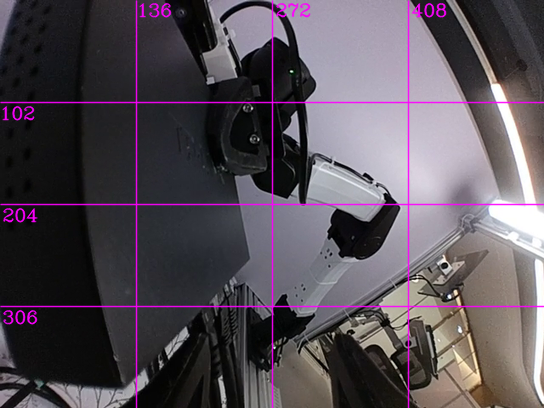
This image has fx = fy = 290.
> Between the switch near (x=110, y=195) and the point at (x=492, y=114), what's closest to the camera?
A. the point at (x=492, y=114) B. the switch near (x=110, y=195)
B
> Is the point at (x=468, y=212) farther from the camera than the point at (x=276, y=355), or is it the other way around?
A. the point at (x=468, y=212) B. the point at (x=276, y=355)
A
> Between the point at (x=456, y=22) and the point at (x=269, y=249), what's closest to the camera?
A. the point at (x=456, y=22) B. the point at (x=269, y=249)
B
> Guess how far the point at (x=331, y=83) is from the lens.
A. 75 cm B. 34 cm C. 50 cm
A
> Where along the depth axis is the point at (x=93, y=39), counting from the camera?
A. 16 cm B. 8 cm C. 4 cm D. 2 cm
C
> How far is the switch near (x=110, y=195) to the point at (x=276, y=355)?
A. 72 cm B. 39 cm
A
